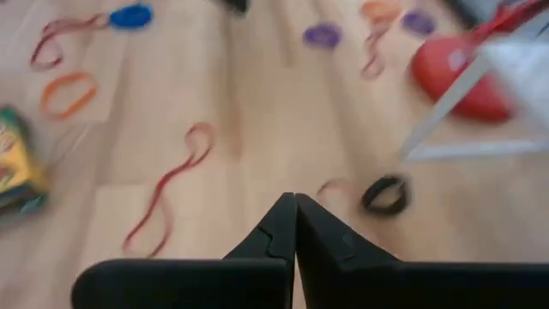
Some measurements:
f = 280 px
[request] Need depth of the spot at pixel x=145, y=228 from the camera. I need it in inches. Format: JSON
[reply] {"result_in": 9.4}
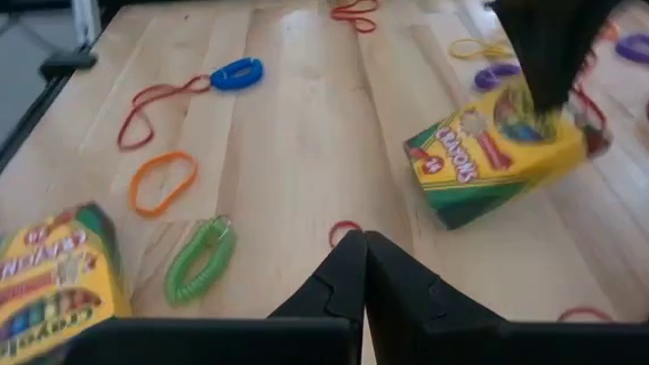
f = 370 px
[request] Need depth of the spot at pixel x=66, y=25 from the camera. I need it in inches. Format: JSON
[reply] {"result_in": 20.5}
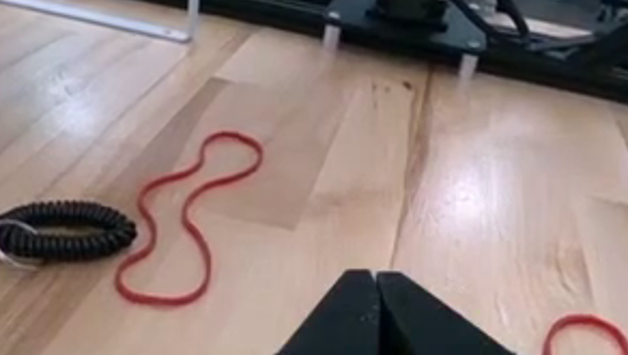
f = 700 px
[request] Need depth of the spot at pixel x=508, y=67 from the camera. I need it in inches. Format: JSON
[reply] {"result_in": 21.2}
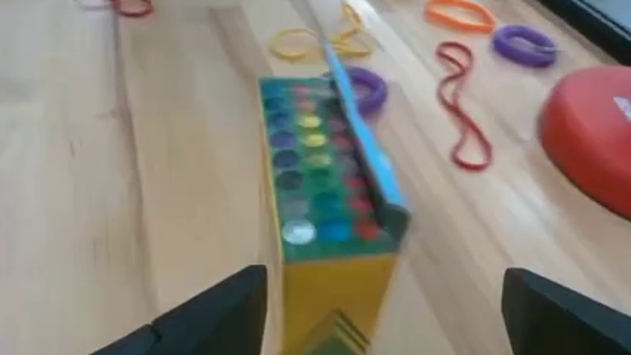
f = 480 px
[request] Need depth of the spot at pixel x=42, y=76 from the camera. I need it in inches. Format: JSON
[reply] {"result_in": 12.1}
